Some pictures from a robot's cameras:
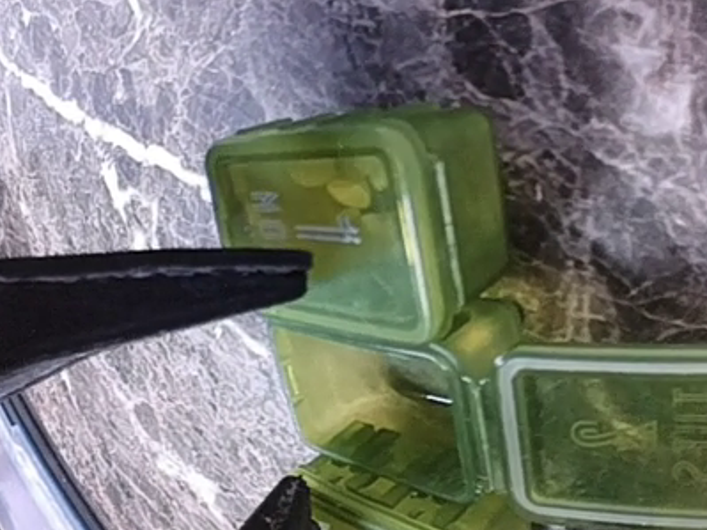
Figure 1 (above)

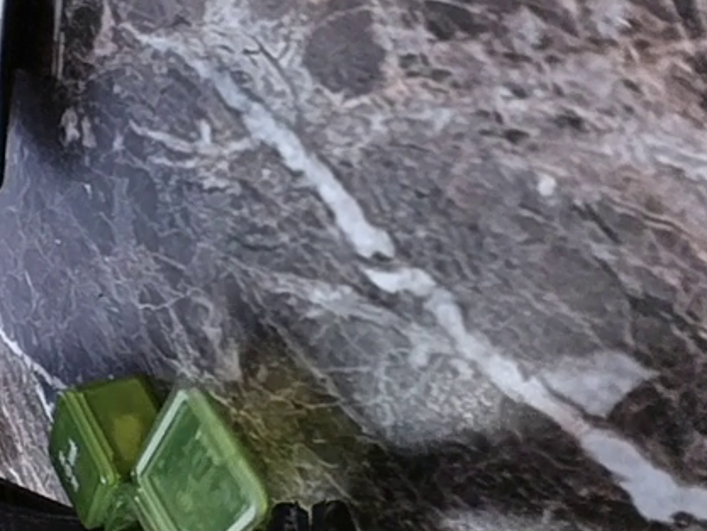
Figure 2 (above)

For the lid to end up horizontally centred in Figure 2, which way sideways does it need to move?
Right.
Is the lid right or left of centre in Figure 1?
Right.
